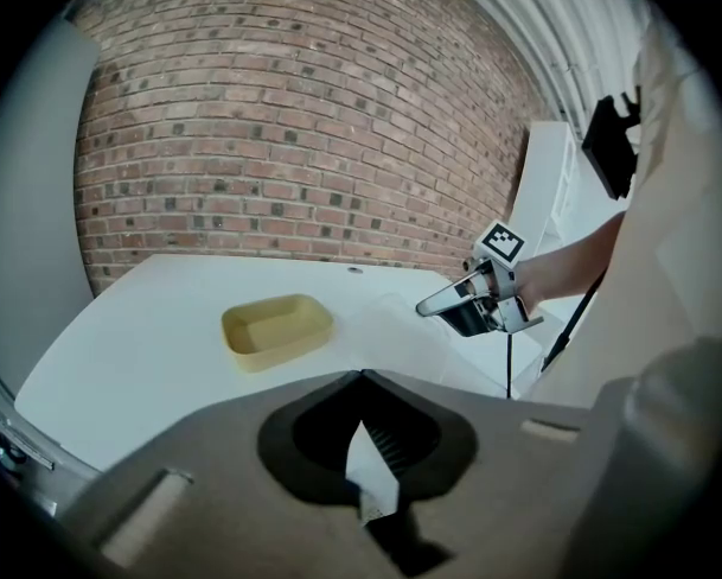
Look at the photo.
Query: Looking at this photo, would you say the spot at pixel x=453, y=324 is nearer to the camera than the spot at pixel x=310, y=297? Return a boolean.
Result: true
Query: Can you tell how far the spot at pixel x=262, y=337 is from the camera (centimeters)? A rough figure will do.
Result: 27 centimeters
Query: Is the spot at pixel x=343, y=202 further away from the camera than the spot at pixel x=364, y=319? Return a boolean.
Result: true
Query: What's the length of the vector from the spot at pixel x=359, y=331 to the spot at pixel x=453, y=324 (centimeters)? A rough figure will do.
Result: 18 centimeters
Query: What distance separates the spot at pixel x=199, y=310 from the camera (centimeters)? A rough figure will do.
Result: 29 centimeters
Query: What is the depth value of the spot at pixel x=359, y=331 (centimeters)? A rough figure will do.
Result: 36 centimeters
